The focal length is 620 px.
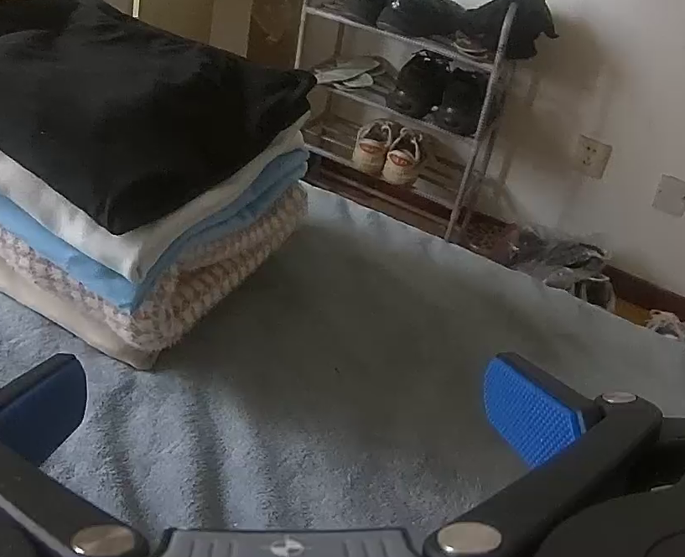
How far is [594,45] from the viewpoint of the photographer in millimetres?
1173

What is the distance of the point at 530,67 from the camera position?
4.098 feet

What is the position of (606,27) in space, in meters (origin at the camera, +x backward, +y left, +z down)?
(-1.143, -0.557, -0.500)

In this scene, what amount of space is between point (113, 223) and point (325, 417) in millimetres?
178

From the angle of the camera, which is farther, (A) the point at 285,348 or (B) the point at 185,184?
(A) the point at 285,348

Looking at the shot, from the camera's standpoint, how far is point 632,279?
4.481ft

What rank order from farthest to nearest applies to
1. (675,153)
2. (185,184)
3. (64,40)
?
(675,153), (64,40), (185,184)

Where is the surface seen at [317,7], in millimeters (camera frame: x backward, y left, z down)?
(-1190, 45, -547)

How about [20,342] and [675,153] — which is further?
[675,153]

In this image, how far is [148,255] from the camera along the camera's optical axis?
0.30m

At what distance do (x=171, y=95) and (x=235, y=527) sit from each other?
0.24 meters

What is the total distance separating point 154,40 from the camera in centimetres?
40.9

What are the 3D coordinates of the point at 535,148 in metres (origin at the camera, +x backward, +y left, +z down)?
(-1.331, -0.431, -0.279)

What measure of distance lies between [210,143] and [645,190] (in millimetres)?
1196

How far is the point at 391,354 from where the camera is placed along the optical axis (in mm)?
434

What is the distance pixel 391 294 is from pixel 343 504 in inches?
7.96

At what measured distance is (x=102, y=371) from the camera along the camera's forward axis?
0.37 meters

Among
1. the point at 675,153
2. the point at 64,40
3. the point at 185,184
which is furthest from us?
the point at 675,153

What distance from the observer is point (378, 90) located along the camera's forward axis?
130.7 centimetres

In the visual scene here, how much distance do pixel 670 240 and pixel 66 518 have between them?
1467 millimetres

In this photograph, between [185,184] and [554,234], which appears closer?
[185,184]

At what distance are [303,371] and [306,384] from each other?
12 millimetres

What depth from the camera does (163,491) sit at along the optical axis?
1.016 ft
